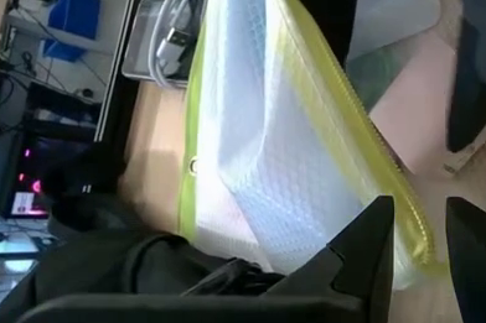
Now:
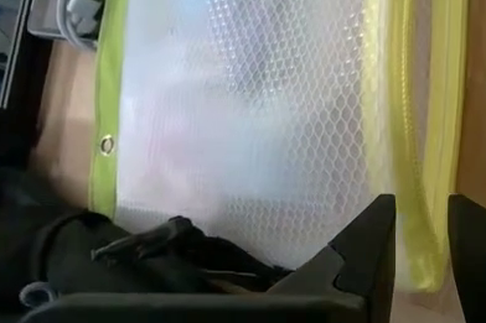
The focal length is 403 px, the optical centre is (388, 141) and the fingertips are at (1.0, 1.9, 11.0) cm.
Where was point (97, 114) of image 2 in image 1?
[186, 139]
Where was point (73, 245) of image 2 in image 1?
[159, 263]
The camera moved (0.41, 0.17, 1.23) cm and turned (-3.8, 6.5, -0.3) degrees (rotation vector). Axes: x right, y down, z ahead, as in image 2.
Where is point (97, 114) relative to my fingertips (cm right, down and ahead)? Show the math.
Same point in image 1: (186, 139)
Lens distortion: too large to triangulate
Estimated depth ≈ 25.4 cm
Right of the camera ≈ -18.6 cm
Down from the camera ≈ -1.8 cm
Offset = (right, down, depth) − fingertips = (-18.6, -1.8, 25.4) − (1.0, 1.9, 11.0) = (-19.6, -3.7, 14.4) cm
Would closing now pinch that exact spot? no
